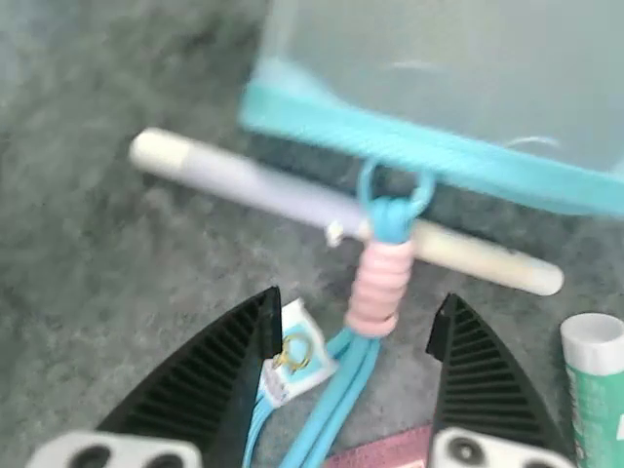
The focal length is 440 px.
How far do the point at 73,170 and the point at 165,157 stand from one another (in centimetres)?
3.2

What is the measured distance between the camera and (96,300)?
0.490ft

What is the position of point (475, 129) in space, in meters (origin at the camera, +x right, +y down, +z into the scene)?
(0.048, -0.033, 0.139)

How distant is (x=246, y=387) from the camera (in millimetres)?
103

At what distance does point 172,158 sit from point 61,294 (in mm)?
64

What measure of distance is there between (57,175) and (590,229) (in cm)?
17.5

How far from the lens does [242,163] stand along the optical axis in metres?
0.132

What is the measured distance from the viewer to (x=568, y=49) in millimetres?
134

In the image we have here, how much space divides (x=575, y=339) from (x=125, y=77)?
0.166 m

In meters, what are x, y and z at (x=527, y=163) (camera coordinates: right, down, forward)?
(0.051, -0.017, 0.108)

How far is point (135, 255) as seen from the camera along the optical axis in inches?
5.73

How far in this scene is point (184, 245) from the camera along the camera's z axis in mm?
145

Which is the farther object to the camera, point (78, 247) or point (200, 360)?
point (78, 247)

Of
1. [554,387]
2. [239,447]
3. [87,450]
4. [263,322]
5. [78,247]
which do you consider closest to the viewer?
[87,450]

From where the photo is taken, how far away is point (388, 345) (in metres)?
0.159

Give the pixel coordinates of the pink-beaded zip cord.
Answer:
(379, 278)

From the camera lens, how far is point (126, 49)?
0.128m

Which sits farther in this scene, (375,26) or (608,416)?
(608,416)
